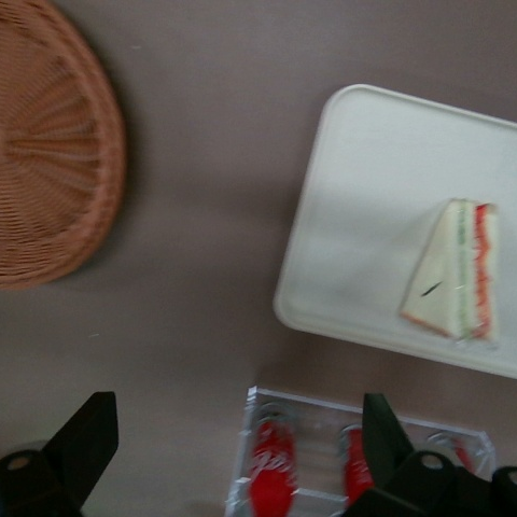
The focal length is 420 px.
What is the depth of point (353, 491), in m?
0.460
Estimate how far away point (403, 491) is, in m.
0.091
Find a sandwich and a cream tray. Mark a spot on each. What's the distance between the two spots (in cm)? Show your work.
Sandwich: pixel (457, 269), depth ~ 40.1 cm
Cream tray: pixel (379, 215), depth ~ 43.8 cm
Difference across the image ~ 8.6 cm
Depth difference = 43.8 - 40.1 = 3.7 cm
Distance = sqrt(difference across the image**2 + depth difference**2) = sqrt(8.6**2 + 3.7**2) = 9.4 cm
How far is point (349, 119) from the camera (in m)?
0.403
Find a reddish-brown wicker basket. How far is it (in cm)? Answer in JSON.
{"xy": [7, 145], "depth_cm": 41.7}
